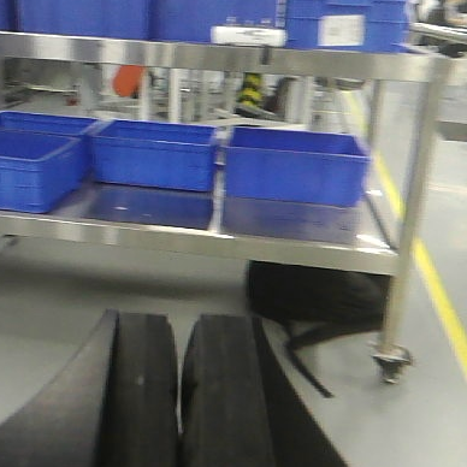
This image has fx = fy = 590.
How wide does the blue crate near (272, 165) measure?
Somewhere near 0.38 m.
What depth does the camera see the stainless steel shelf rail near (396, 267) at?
Somewhere near 1.49 m.
